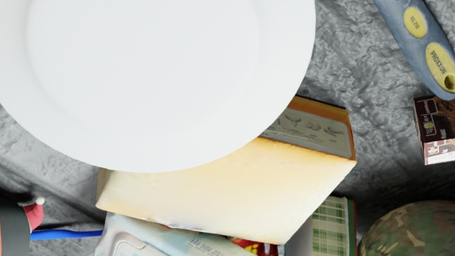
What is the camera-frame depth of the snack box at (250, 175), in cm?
65.6
